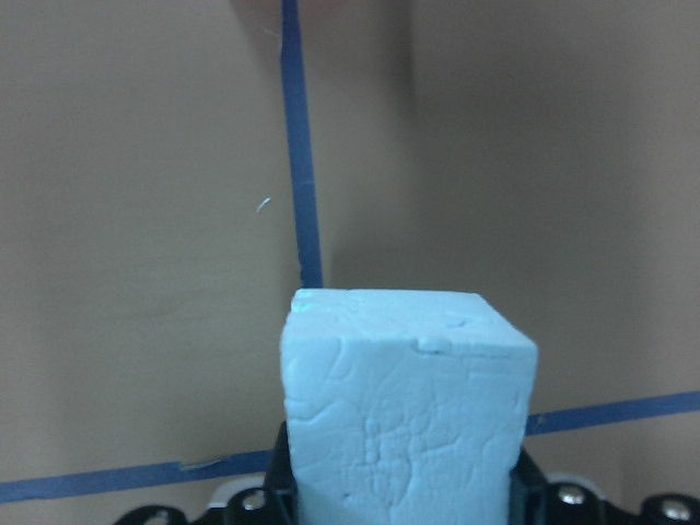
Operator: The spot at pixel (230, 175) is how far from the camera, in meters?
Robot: Approximately 0.228 m.
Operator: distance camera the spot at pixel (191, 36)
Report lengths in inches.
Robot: Its depth is about 8.8 in.
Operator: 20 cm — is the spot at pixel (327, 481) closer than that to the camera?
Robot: yes
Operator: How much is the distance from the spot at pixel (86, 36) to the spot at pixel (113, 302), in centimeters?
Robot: Somewhere around 11.6 cm.
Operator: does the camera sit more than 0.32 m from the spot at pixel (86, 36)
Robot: no
